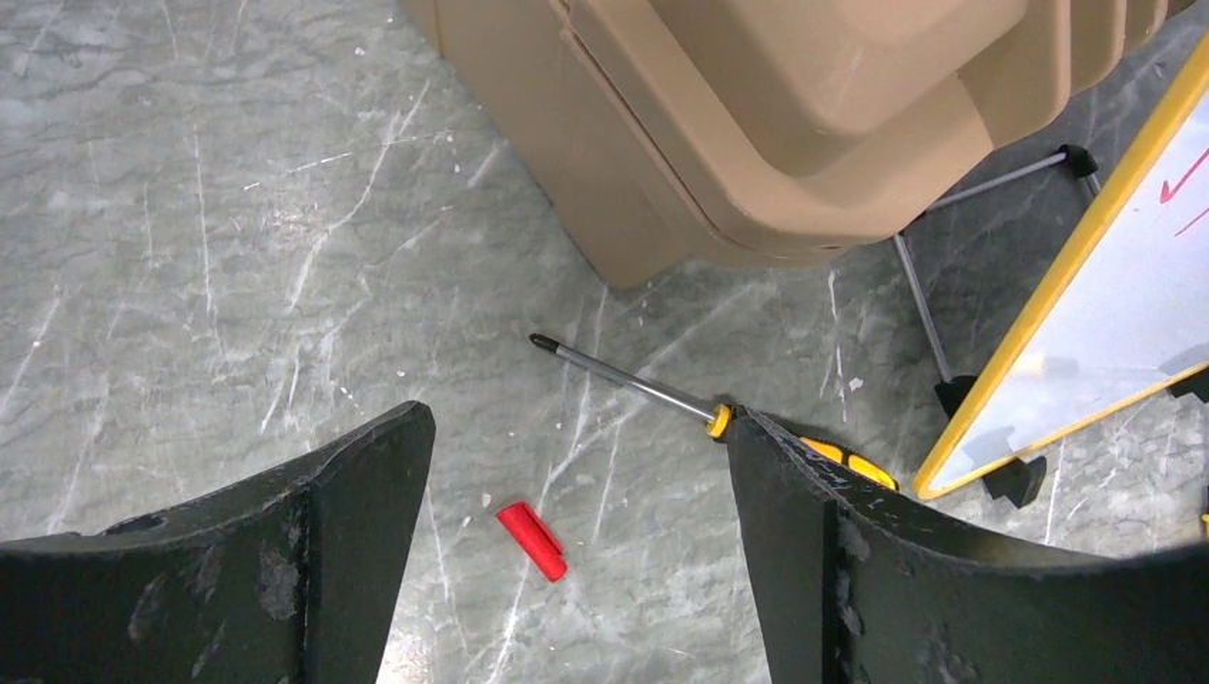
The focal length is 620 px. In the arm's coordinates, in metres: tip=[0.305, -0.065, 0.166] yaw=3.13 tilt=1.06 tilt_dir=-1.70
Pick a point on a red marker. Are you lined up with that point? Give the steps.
Red marker: at (522, 523)
Spot straight below the gripper: (523, 431)
Error right in the picture ≈ 0.000 m
Error up in the picture ≈ -0.043 m
Picture right, in the arm's axes = (cos(yaw), sin(yaw)) = (cos(3.13), sin(3.13)) = (-1.000, 0.012)
Picture up, in the arm's axes = (-sin(yaw), cos(yaw)) = (-0.012, -1.000)
Move = error right × picture right + error up × picture up = 0.000 × (-1.000, 0.012) + (-0.043) × (-0.012, -1.000) = (0.001, 0.043) m
New position = tip + move = (0.305, -0.065) + (0.001, 0.043) = (0.306, -0.022) m
Length of the move = √(0.001² + 0.043²) = 0.043 m
Lined up (within 0.02 m)? 0.043 ≥ 0.02, so no
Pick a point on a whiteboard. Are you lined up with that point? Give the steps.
Whiteboard: at (1105, 338)
Spot straight below the gripper: (523, 431)
Error right in the picture ≈ 0.219 m
Error up in the picture ≈ 0.038 m
Picture right, in the arm's axes = (cos(yaw), sin(yaw)) = (cos(3.13), sin(3.13)) = (-1.000, 0.012)
Picture up, in the arm's axes = (-sin(yaw), cos(yaw)) = (-0.012, -1.000)
Move = error right × picture right + error up × picture up = 0.219 × (-1.000, 0.012) + 0.038 × (-0.012, -1.000) = (-0.219, -0.035) m
New position = tip + move = (0.305, -0.065) + (-0.219, -0.035) = (0.086, -0.100) m
Length of the move = √((-0.219)² + (-0.035)²) = 0.222 m
Lined up (within 0.02 m)? 0.222 ≥ 0.02, so no
